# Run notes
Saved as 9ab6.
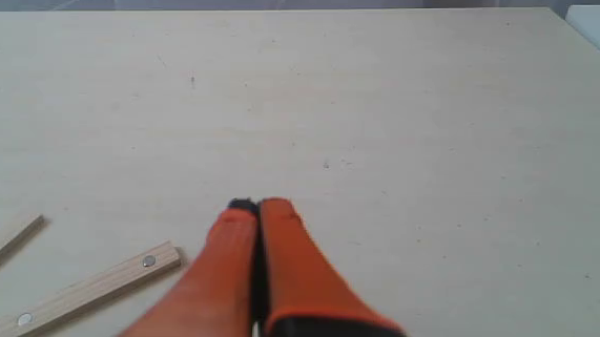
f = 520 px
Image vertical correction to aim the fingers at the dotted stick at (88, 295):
down
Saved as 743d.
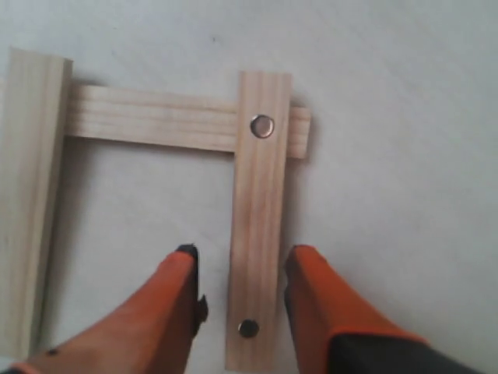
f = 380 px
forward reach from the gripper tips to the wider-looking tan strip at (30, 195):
1.8 cm
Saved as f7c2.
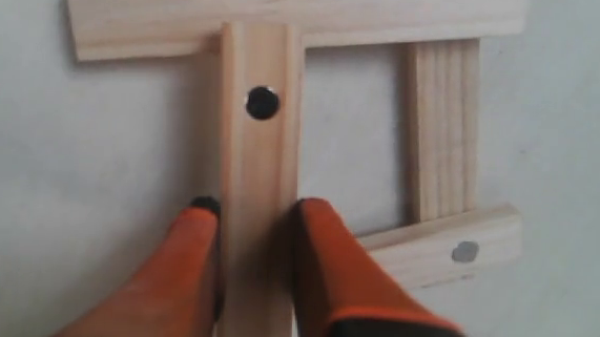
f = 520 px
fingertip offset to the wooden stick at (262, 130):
0.0 cm to the right; 2.8 cm up; 0.3 cm back
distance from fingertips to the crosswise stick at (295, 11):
5.3 cm
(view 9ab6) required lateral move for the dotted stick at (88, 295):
left
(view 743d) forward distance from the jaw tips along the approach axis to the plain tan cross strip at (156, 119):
2.9 cm
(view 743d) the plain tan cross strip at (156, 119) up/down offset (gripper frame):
4.2 cm up
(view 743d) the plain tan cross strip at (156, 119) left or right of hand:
left
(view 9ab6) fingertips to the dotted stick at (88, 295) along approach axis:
15.3 cm
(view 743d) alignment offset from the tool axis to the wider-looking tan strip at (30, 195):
7.2 cm to the left; 1.8 cm up
